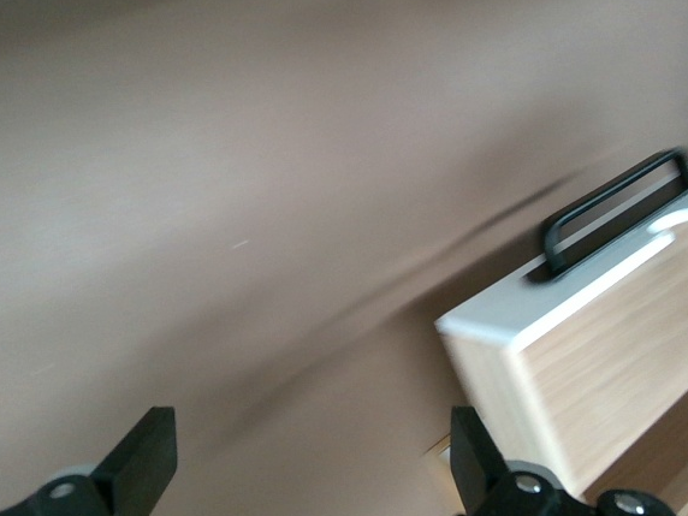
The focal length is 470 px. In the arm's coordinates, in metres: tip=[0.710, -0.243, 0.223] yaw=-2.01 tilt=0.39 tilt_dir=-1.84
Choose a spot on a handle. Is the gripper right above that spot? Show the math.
Handle: at (558, 265)
Spot straight below the gripper: (226, 312)
Offset right in the image ≈ 0.223 m
Offset up in the image ≈ 0.036 m
Image right, in the arm's axes = (cos(yaw), sin(yaw)) = (cos(-2.01), sin(-2.01)) = (-0.425, -0.905)
Image up, in the arm's axes = (-sin(yaw), cos(yaw)) = (0.905, -0.425)
Move = offset right · image right + offset up · image up = 0.223 · (-0.425, -0.905) + 0.036 · (0.905, -0.425) = (-0.062, -0.217) m
Target = tip + move = (0.710, -0.243) + (-0.062, -0.217) = (0.648, -0.460) m
Length of the move = √((-0.062)² + (-0.217)²) = 0.226 m
Lined up (within 0.02 m)? 0.226 ≥ 0.02, so no
